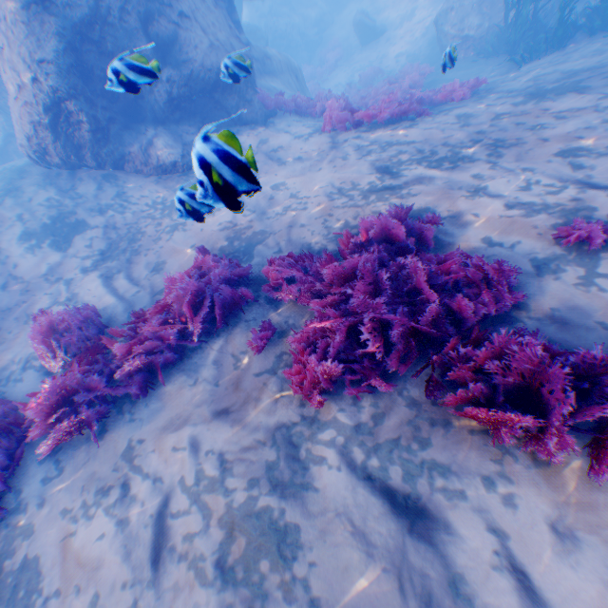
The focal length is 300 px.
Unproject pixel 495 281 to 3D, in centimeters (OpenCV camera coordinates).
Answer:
(197, -23, 313)

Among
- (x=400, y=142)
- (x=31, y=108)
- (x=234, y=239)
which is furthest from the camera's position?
(x=31, y=108)

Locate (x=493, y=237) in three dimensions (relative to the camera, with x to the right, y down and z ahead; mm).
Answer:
(2513, -876, 4031)

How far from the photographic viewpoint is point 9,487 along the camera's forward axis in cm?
361

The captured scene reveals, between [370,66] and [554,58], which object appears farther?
[370,66]

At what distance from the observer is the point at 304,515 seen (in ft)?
8.56

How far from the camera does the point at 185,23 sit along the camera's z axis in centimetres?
852

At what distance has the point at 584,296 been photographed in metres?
3.14

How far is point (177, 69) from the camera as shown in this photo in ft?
28.1

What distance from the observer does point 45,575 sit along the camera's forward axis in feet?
9.58

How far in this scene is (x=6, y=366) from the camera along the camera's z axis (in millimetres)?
5465

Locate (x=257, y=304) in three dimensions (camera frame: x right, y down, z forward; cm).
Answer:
(-69, 1, 455)

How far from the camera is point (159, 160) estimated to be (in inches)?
339

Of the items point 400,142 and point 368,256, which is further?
point 400,142

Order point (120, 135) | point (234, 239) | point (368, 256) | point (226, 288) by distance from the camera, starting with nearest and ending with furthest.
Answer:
point (368, 256) < point (226, 288) < point (234, 239) < point (120, 135)

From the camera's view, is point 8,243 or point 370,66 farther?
point 370,66

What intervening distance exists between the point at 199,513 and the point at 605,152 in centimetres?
707

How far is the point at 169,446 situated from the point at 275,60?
50.1ft

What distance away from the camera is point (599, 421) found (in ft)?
7.27

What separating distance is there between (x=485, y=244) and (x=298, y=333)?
2765 millimetres

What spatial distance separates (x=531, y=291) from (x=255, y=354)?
3294 millimetres

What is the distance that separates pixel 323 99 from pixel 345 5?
19034 millimetres

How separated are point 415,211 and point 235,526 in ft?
15.6
